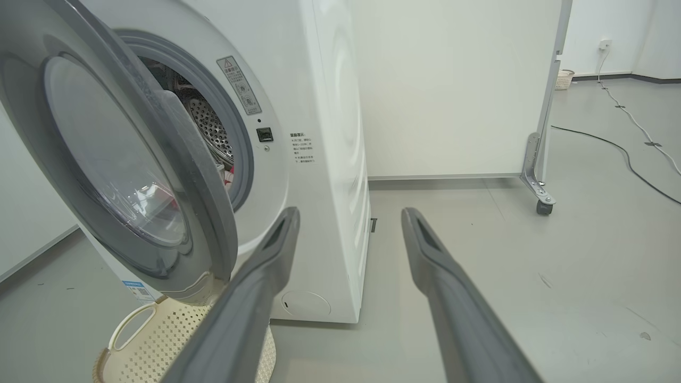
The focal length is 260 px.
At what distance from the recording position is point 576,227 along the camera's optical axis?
2.236ft

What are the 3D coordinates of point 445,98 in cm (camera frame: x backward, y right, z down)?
(-79.3, 32.5, -34.3)

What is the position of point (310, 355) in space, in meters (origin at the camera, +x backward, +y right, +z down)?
(-0.522, -0.056, 0.293)

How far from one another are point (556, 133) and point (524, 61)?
0.729 metres

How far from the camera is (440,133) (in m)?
0.845

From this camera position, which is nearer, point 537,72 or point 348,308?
point 348,308

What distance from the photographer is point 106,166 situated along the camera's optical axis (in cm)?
46.5

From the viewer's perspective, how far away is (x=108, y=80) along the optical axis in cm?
19.7

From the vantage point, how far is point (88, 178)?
18.09 inches

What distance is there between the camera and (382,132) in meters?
0.873

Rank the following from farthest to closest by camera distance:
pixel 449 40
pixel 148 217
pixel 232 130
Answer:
pixel 449 40 > pixel 148 217 > pixel 232 130

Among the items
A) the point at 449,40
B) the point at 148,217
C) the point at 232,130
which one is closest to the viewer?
the point at 232,130

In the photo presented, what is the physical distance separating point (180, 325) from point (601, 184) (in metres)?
1.293

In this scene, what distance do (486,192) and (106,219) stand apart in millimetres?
1044

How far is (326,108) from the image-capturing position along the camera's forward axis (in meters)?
0.361

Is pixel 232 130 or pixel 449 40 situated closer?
pixel 232 130

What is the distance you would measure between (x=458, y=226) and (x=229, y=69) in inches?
27.95

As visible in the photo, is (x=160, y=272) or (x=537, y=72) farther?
(x=537, y=72)

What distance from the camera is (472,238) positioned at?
726 mm

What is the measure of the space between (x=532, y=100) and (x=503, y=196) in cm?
30.3

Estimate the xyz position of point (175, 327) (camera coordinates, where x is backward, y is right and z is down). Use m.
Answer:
(-0.558, -0.355, 0.256)

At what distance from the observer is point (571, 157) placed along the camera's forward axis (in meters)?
1.011

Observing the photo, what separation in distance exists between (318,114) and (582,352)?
588 mm
